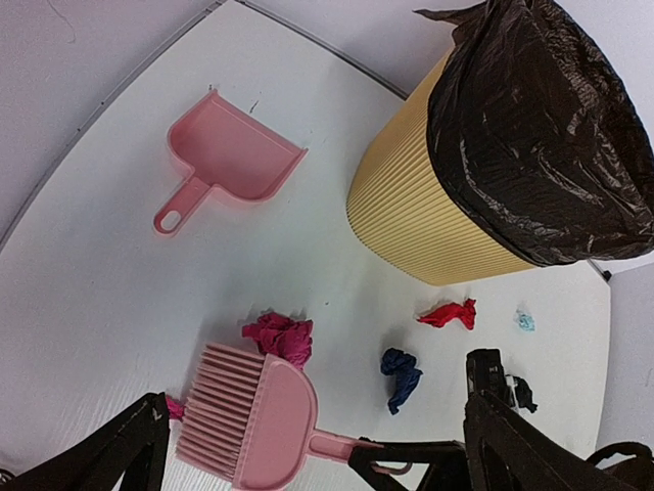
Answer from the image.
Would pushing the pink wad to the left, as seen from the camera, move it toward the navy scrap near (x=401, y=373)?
no

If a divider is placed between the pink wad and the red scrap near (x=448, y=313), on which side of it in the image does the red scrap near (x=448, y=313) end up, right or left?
right

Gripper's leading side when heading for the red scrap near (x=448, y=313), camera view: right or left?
right

